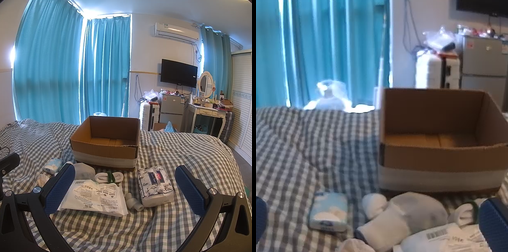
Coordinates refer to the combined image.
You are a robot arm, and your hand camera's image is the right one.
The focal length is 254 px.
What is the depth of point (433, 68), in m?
1.79
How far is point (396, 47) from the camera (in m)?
2.15
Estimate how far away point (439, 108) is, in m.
0.51
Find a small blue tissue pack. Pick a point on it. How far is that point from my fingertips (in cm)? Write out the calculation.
Where the fingertips would meet: at (370, 193), depth ~ 13.1 cm
Small blue tissue pack: at (328, 210), depth ~ 35.2 cm
Ahead = object depth - fingertip depth = 35.2 - 13.1 = 22.1 cm
Right of the fingertips ~ -6.1 cm
Down from the fingertips ~ 8.6 cm
Distance = sqrt(ahead**2 + right**2 + down**2) = sqrt(22.1**2 + (-6.1)**2 + 8.6**2) = 24.5 cm
